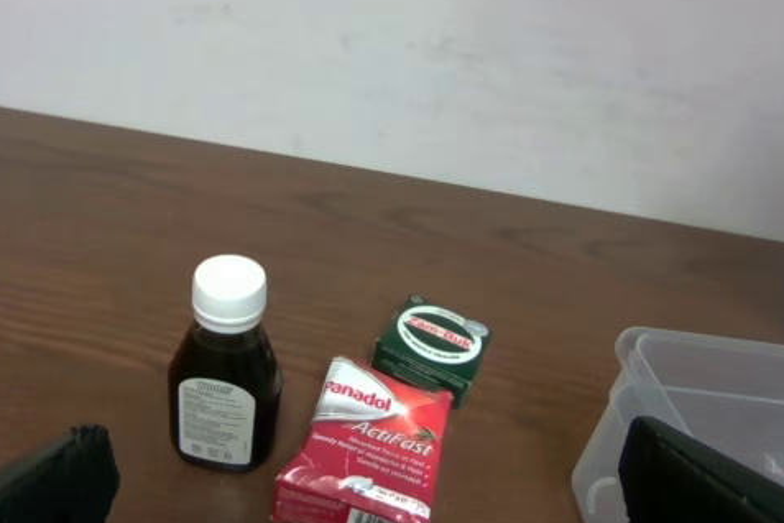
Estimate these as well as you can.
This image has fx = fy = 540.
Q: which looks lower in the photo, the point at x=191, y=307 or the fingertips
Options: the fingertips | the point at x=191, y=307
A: the fingertips
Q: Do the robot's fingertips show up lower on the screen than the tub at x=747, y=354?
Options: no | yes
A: yes
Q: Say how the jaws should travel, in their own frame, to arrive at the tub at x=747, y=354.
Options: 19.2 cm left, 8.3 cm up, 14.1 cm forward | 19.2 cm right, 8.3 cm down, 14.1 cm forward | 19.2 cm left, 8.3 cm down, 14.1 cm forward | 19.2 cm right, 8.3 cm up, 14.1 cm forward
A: 19.2 cm right, 8.3 cm down, 14.1 cm forward
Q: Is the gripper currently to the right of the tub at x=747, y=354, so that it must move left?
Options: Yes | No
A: No
